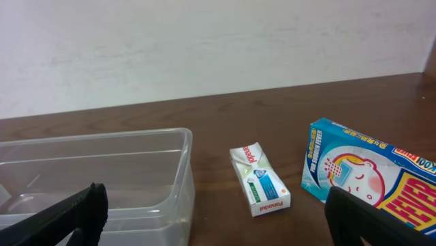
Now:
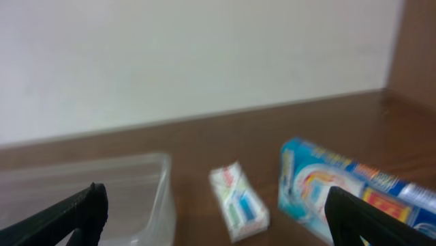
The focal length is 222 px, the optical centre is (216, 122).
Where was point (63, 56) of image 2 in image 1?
[87, 28]
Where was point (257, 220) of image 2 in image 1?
[277, 200]
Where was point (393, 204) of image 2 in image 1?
[434, 192]
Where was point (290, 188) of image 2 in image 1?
[315, 170]
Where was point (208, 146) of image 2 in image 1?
[228, 124]
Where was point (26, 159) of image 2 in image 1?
[53, 128]
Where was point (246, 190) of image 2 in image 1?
[267, 170]
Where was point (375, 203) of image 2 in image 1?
[413, 191]
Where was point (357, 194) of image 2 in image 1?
[392, 180]
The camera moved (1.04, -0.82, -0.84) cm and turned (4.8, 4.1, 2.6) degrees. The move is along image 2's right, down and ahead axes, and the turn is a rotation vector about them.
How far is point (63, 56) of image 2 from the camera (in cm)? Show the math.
Match in image 1: (87, 28)
Lens distortion: small
Without the rotation = (87, 28) rotated by (-4.8, -4.1, -2.6) degrees = (65, 52)
Shift in y = 52 − 56 = -4 px, too small to triangulate
Depth ≈ 52.1 cm
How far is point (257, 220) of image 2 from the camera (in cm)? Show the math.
Match in image 1: (277, 200)
Lens distortion: small
Without the rotation = (277, 200) rotated by (-4.8, -4.1, -2.6) degrees = (266, 217)
Shift in x = 266 − 257 = 9 px, too small to triangulate
Depth ≈ 27.2 cm
